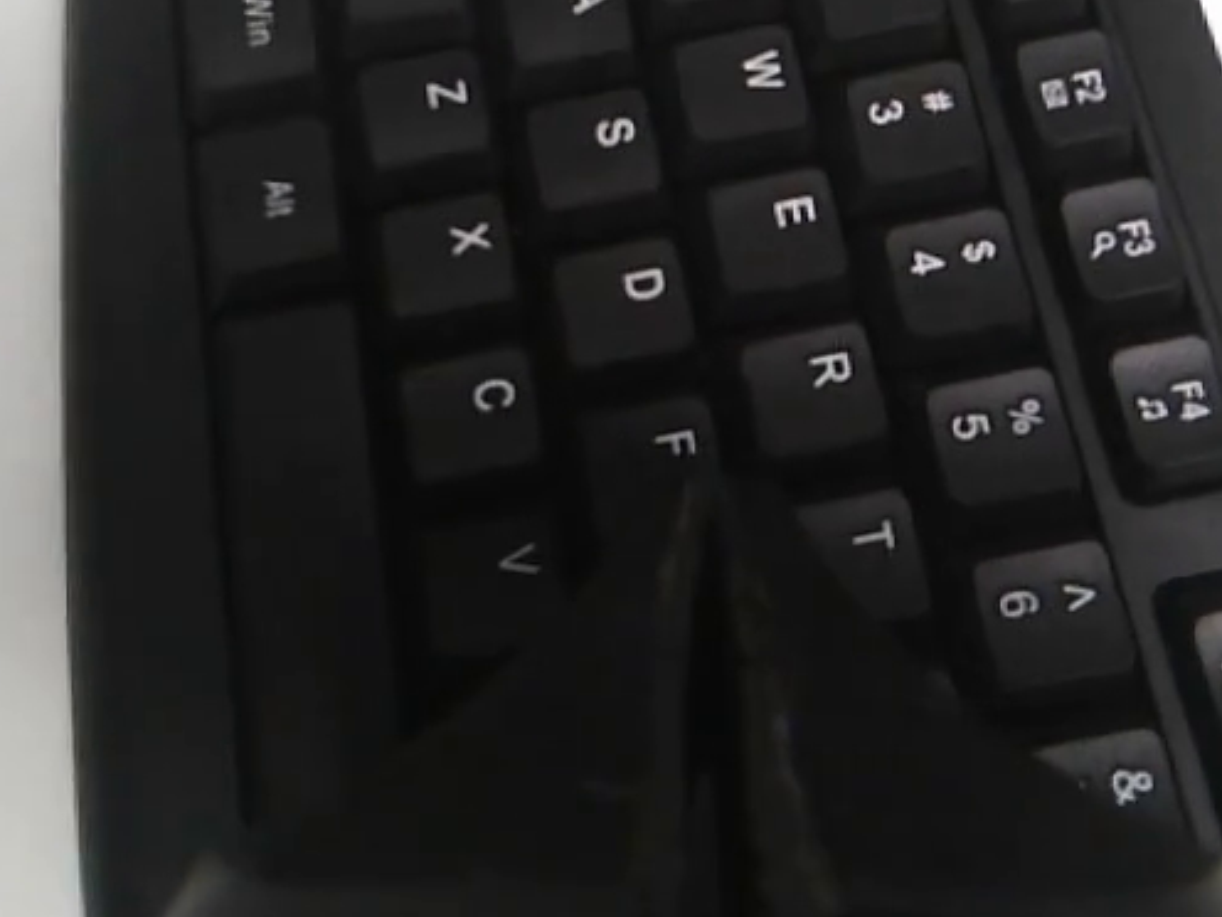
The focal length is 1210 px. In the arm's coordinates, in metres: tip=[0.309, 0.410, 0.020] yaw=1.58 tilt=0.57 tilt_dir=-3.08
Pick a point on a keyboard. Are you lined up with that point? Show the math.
Keyboard: at (649, 119)
Spot straight below the gripper: (708, 628)
Gap right in the picture ≈ -0.007 m
Gap up in the picture ≈ 0.059 m
Picture right, in the arm's axes = (cos(yaw), sin(yaw)) = (cos(1.58), sin(1.58)) = (-0.009, 1.000)
Picture up, in the arm's axes = (-sin(yaw), cos(yaw)) = (-1.000, -0.009)
Move = gap right × picture right + gap up × picture up = -0.007 × (-0.009, 1.000) + 0.059 × (-1.000, -0.009) = (-0.059, -0.008) m
New position = tip + move = (0.309, 0.410) + (-0.059, -0.008) = (0.250, 0.402) m
Distance to move = √((-0.059)² + (-0.008)²) = 0.060 m
Lined up (within 0.02 m)? 0.060 ≥ 0.02, so no
